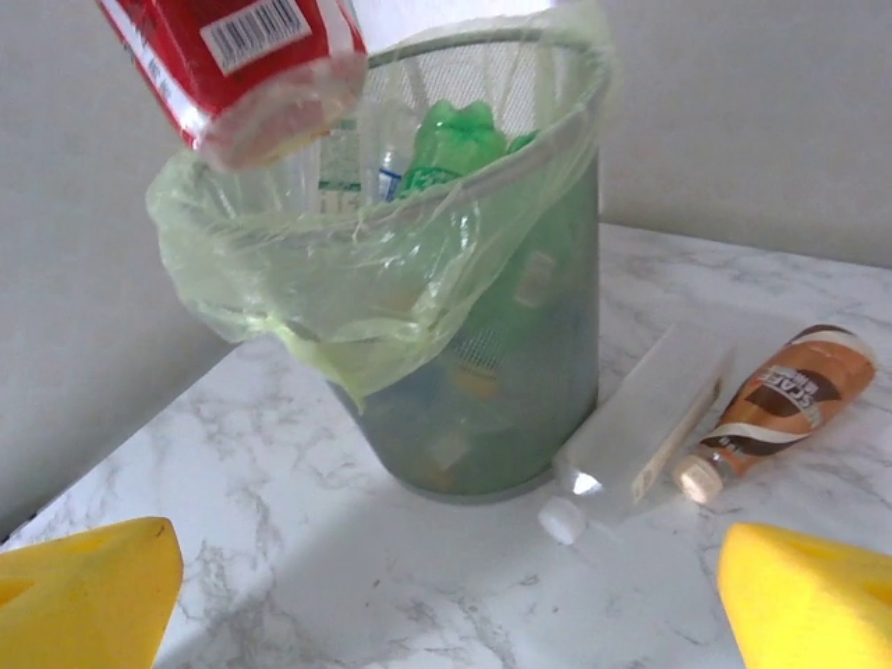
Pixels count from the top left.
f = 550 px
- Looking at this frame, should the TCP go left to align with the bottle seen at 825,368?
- No
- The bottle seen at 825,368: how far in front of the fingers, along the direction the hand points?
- 27.7 cm
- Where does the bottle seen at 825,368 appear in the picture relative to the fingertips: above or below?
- Above
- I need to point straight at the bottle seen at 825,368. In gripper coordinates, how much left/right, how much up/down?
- Right by 26.8 cm; down by 10.9 cm
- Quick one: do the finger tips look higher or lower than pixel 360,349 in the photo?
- Lower
